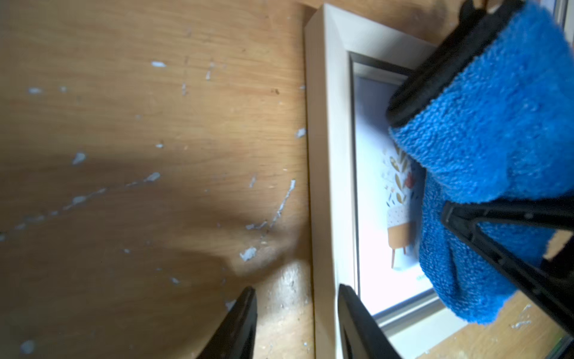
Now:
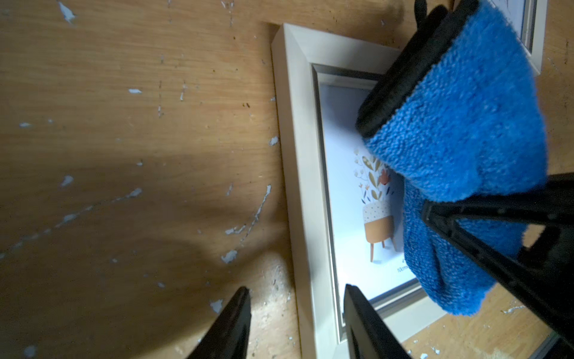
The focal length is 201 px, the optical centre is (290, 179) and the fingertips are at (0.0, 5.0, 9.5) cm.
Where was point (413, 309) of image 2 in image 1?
[431, 320]
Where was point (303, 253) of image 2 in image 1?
[327, 253]
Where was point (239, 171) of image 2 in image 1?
[264, 162]
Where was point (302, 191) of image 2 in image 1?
[331, 189]
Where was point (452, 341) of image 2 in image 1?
[462, 353]
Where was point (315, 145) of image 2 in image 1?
[347, 138]
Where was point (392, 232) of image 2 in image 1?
[414, 238]
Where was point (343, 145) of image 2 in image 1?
[372, 143]
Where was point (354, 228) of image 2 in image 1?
[378, 231]
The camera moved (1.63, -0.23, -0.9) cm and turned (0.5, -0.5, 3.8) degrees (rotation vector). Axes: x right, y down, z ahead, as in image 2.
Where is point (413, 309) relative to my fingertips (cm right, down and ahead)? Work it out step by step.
In image 1: (431, 320)
Lens distortion: small
With the camera's turn undone = (431, 320) rotated by (-0.5, 0.5, -3.8) degrees = (444, 314)
Parallax in x = 444 − 413 = 31 px
Pixels from centre = 444 − 290 = 154 px
Depth = (focal length × move right − pixels from centre × move ahead) ÷ parallax = (201 × 1.63 − 154 × (-0.9)) ÷ 31 = (327.63 − (-138.6)) ÷ 31 = 466.23 ÷ 31 = 15.0 cm
Right of the camera ≈ 9.1 cm
Down from the camera ≈ 9.1 cm
Offset = (right, down, depth) − fingertips = (9.1, 9.1, 15.0) − (0.0, 5.0, 9.5) = (9.1, 4.1, 5.5) cm
Between the fingers? no
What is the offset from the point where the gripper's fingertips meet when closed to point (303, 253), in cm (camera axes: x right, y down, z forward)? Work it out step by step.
In image 1: (327, 253)
Lens distortion: small
With the camera's turn undone = (327, 253) rotated by (-0.5, 0.5, -3.8) degrees = (334, 252)
Parallax in x = 334 − 303 = 31 px
Pixels from centre = 334 − 290 = 44 px
Depth = (focal length × move right − pixels from centre × move ahead) ÷ parallax = (201 × 1.63 − 44 × (-0.9)) ÷ 31 = (327.63 − (-39.6)) ÷ 31 = 367.23 ÷ 31 = 11.8 cm
Right of the camera ≈ 0.8 cm
Down from the camera ≈ 4.1 cm
Offset = (right, down, depth) − fingertips = (0.8, 4.1, 11.8) − (0.0, 5.0, 9.5) = (0.8, -0.9, 2.3) cm
Between the fingers? no
